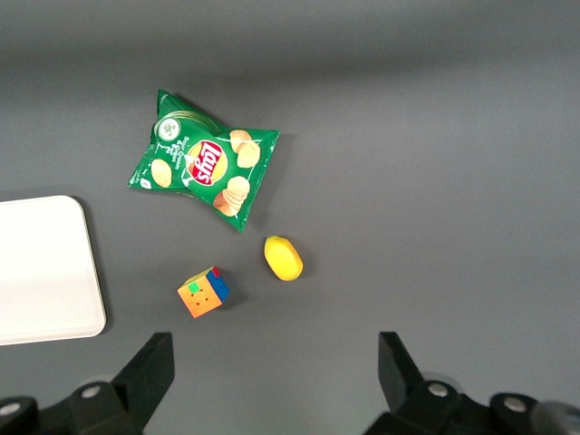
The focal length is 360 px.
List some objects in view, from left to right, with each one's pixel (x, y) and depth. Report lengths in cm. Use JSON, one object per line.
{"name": "green chip bag", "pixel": [188, 152], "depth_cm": 51.9}
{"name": "colorful puzzle cube", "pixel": [206, 291], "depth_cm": 55.0}

